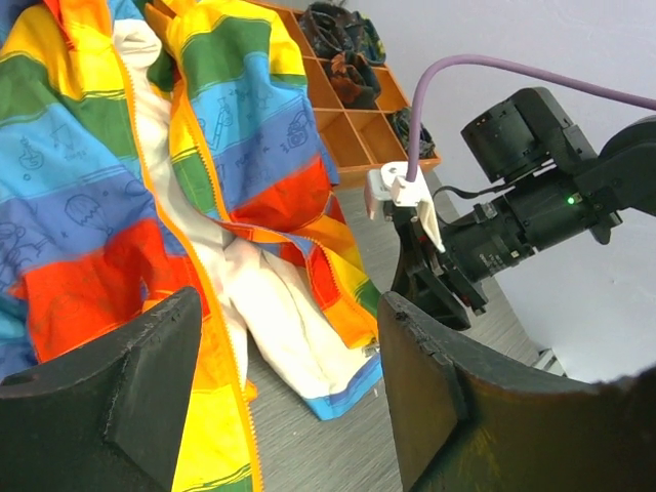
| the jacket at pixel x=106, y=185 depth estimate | 11.9 inches |
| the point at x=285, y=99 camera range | 14.7 inches |
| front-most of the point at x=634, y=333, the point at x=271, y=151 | The point at x=271, y=151 |
